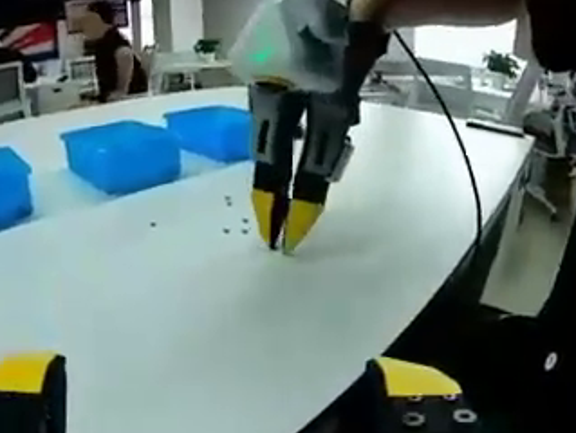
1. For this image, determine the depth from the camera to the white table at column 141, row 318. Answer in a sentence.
It's 0.225 metres away.
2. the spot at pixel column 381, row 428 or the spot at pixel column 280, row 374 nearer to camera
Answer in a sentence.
The spot at pixel column 381, row 428 is nearer the lens.
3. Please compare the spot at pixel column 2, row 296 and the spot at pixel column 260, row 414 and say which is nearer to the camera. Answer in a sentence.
The nearer one is the spot at pixel column 260, row 414.
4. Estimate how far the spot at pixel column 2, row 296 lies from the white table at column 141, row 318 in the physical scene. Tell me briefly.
Estimated: 0.115 metres.
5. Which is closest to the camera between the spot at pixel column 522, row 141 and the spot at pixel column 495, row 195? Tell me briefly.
The spot at pixel column 495, row 195, I think.
